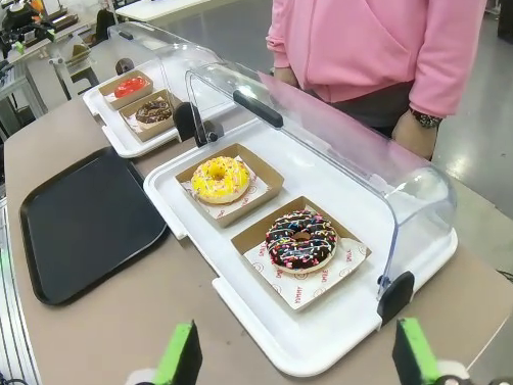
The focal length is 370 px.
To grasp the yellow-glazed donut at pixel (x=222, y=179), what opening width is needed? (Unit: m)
About 0.097 m across.
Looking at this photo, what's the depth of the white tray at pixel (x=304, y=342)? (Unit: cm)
41.8 cm.
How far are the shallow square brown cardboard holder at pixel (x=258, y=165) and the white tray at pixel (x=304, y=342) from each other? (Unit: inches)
12.3 in or so.
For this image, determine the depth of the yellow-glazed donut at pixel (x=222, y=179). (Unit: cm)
Roughly 59.0 cm.
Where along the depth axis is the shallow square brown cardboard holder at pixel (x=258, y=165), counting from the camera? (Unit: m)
0.614 m, roughly.
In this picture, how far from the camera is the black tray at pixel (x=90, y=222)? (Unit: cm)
It's 60.1 cm away.
